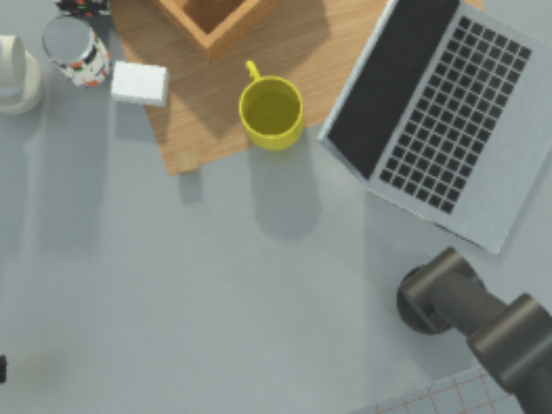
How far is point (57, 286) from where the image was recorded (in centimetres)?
158.9

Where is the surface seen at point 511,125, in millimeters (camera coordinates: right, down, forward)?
(329, -115, 1578)

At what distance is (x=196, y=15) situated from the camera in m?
1.634

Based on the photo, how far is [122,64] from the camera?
1.593m

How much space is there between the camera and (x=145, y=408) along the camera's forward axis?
1557 millimetres

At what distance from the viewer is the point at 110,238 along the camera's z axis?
5.234ft

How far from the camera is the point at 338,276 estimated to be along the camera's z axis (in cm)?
157.0

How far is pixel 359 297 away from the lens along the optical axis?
156.4 cm

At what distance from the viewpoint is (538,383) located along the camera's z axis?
3.741 feet
